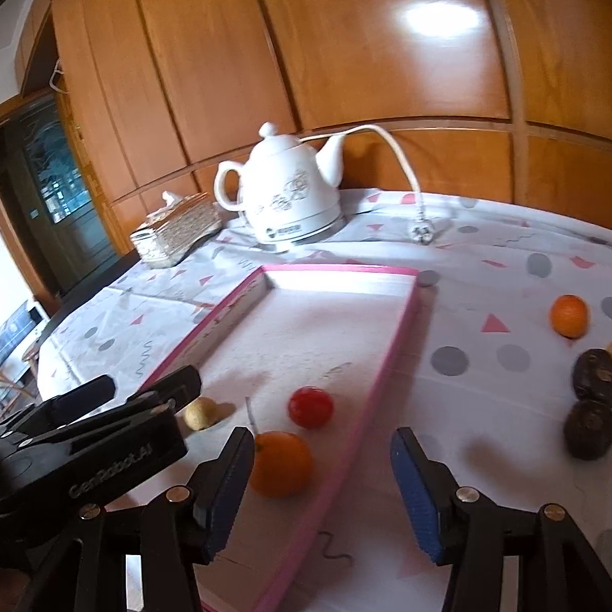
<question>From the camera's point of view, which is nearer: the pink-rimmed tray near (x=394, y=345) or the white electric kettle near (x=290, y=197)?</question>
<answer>The pink-rimmed tray is closer.</answer>
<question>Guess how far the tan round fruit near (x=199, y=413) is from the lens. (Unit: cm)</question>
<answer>Looks like 21.7 cm.</answer>
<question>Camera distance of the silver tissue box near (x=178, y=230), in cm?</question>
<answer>It's 55.7 cm away.</answer>
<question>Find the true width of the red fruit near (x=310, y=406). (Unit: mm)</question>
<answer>Just about 30 mm.</answer>
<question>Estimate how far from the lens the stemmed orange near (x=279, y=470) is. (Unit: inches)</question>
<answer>That's 6.3 in.</answer>
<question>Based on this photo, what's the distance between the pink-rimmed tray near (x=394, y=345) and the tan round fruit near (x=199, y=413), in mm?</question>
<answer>Straight line: 151 mm.</answer>
